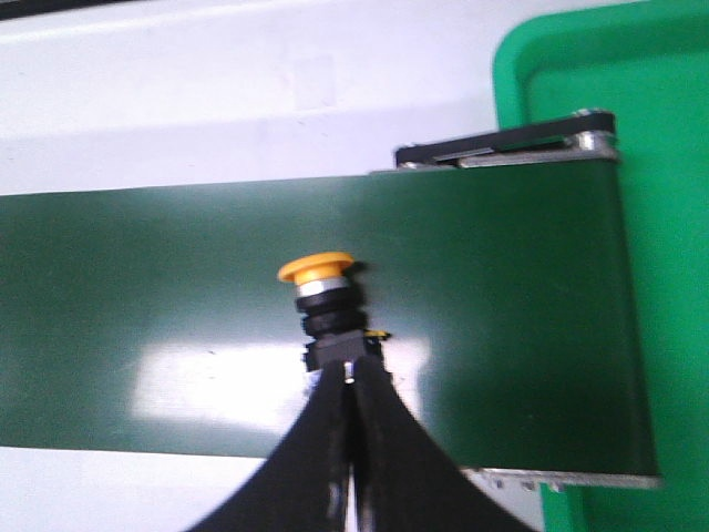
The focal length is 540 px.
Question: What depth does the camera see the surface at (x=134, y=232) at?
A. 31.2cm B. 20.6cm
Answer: A. 31.2cm

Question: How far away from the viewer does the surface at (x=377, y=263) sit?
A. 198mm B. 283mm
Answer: B. 283mm

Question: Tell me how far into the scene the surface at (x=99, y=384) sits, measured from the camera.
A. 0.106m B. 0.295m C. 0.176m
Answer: B. 0.295m

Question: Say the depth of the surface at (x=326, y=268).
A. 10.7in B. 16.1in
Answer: A. 10.7in

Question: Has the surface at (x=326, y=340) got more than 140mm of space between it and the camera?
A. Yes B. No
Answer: A. Yes

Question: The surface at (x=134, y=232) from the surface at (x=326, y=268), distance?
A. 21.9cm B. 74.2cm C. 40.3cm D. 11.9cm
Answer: D. 11.9cm

